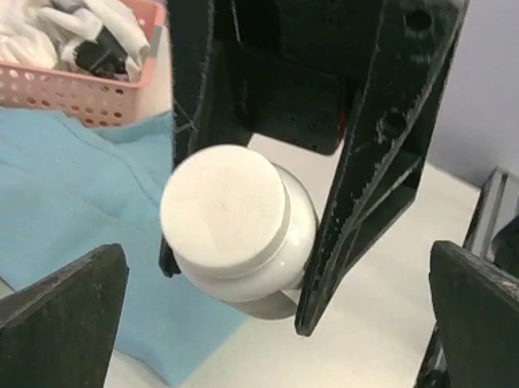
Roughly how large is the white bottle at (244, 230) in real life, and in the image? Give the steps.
True size ≈ 4.9 cm
Endpoints: (160, 208), (311, 248)
Size in the image = √((311 - 160)² + (248 - 208)²) = 156 px
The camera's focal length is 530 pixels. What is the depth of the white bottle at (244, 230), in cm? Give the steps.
Depth = focal length · true size / size in the image = 530 · 4.9 / 156 = 16.6 cm
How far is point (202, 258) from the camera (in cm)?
15.0
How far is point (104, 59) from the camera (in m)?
0.543
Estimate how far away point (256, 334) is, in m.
0.459
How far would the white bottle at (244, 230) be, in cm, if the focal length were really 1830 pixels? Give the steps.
Depth = focal length · true size / size in the image = 1830 · 4.9 / 156 = 57.5 cm
